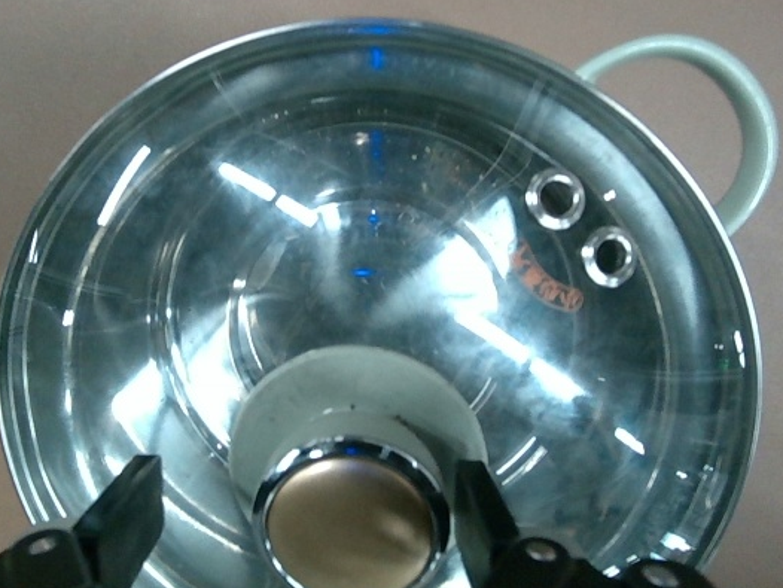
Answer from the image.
<question>How far apart are the fingertips and the knob (centimetres)? Round it. Use a full sentence.</question>
<answer>From the fingertips, the distance to the knob comes to 4 cm.</answer>
